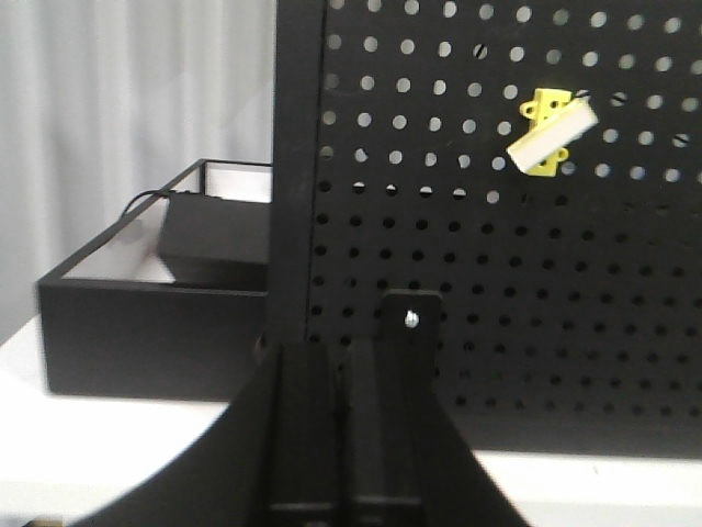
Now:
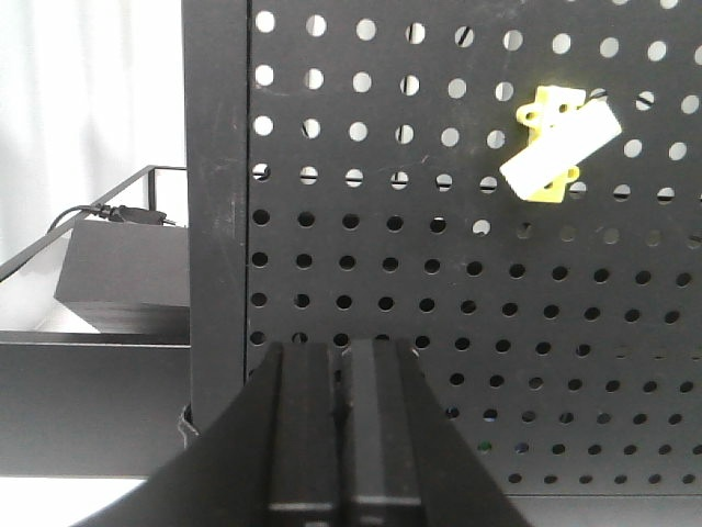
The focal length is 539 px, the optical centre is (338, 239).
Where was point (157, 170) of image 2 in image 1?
[208, 163]
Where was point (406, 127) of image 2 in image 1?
[436, 119]
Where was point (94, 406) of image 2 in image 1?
[185, 341]
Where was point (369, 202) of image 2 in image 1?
[406, 176]
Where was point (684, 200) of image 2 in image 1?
[652, 176]
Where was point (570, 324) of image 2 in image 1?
[564, 275]
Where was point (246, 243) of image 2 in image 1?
[312, 206]
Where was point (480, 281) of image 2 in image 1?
[492, 239]
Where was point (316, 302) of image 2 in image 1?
[364, 254]
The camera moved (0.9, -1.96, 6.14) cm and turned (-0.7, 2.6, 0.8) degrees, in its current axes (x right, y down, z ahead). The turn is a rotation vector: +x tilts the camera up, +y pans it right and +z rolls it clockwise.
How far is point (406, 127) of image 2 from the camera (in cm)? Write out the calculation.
In image 1: (436, 119)
Lens distortion: small
With the camera's turn undone = (436, 119) rotated by (0.7, -2.6, -0.8) degrees = (409, 112)
Shift in y = 112 - 127 = -15 px
Pixels from centre = 112 - 239 = -127 px
Depth = (focal length × move down - pixels from centre × move ahead) / shift = (539 × (-1.96) - (-127) × 6.14) / (-15) = (-1056.44 - (-779.78)) / (-15) = -276.66 / (-15) = 18.4 cm
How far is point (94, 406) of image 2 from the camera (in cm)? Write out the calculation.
In image 1: (185, 341)
Lens distortion: small
With the camera's turn undone = (185, 341) rotated by (0.7, -2.6, -0.8) degrees = (160, 338)
Shift in y = 338 - 406 = -68 px
Pixels from centre = 338 - 239 = 99 px
Depth = (focal length × move down - pixels from centre × move ahead) / shift = (539 × (-1.96) - 99 × 6.14) / (-68) = (-1056.44 - 607.86) / (-68) = -1664.3 / (-68) = 24.5 cm
